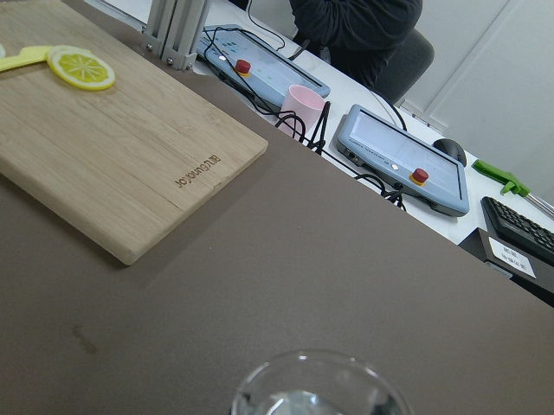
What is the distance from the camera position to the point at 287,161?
1.625ft

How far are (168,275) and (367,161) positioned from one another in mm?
542

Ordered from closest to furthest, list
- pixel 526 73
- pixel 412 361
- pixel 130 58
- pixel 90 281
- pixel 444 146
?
pixel 90 281, pixel 412 361, pixel 130 58, pixel 444 146, pixel 526 73

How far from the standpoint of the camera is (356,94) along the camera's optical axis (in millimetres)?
1072

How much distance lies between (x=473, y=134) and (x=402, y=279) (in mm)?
2136

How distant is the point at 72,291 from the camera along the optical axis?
0.27 meters

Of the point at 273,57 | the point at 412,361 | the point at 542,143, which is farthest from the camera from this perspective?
the point at 542,143

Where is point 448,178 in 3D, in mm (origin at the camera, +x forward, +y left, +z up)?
(855, -365, 59)

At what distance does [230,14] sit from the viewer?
3.633ft

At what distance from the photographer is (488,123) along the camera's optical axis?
7.255 ft

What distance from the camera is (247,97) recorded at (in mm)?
778

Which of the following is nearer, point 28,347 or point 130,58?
point 28,347

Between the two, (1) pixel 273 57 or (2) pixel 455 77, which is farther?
(2) pixel 455 77

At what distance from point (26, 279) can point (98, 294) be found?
1.77 inches

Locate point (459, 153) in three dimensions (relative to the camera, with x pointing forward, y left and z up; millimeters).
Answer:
(1005, -455, 133)

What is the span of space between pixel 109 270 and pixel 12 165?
109 mm

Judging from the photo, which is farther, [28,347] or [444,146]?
[444,146]

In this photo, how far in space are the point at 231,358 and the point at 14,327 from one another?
13.7 centimetres

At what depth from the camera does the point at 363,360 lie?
0.33 meters

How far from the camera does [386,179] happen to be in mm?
779

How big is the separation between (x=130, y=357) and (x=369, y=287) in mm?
234

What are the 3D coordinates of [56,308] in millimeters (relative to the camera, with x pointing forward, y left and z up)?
(256, 142, -65)

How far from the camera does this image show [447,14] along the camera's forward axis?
202.2cm
